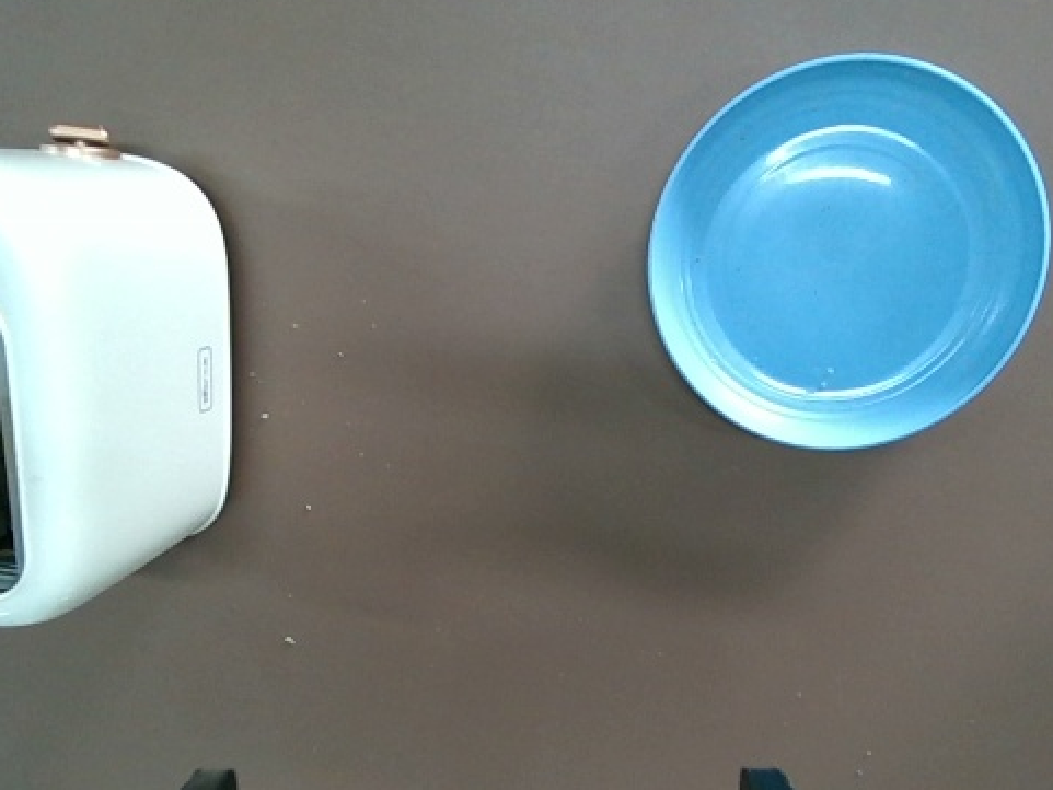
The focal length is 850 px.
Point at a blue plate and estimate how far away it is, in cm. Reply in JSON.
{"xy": [852, 228], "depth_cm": 44.7}
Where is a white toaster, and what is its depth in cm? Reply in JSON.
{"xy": [53, 276], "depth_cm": 36.2}
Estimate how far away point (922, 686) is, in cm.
52.4
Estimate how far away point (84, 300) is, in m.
0.38
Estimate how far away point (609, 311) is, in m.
0.48
